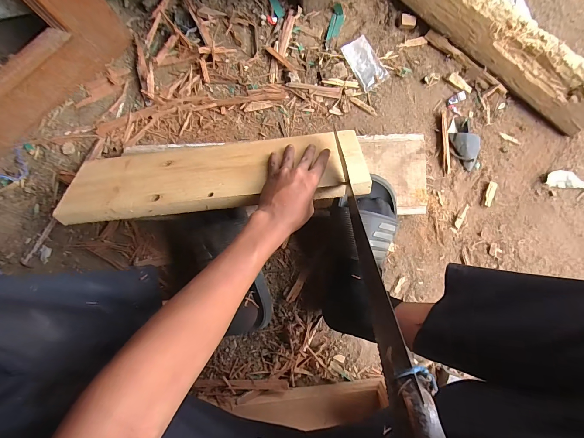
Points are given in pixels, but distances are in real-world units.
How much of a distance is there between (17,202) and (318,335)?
63.1 cm

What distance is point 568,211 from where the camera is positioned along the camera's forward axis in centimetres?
55.3

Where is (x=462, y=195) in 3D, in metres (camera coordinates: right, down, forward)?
(0.324, -0.045, 0.572)

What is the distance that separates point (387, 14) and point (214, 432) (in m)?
0.74

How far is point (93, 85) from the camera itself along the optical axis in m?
0.61

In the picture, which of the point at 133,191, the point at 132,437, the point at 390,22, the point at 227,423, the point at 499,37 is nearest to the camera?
the point at 132,437

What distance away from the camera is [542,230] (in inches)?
21.90

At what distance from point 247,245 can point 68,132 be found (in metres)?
0.52

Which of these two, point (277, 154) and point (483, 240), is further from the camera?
point (483, 240)

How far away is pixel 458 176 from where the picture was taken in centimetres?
57.3

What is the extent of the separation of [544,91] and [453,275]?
0.42 meters

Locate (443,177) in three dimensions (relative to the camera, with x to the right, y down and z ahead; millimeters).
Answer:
(289, -80, 575)

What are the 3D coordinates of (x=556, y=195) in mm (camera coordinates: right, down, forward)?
(488, -44, 556)

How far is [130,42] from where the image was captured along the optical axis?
62.2 cm

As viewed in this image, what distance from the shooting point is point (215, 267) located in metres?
0.30

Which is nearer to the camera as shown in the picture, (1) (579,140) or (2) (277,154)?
(2) (277,154)

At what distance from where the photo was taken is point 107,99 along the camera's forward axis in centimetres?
61.0

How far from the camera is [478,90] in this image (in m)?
0.58

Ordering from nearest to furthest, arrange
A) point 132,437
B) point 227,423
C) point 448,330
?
point 132,437
point 227,423
point 448,330

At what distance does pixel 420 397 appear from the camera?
223 millimetres

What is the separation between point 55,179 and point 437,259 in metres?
0.76

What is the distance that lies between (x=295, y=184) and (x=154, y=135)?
370mm

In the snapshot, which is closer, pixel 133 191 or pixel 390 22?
pixel 133 191
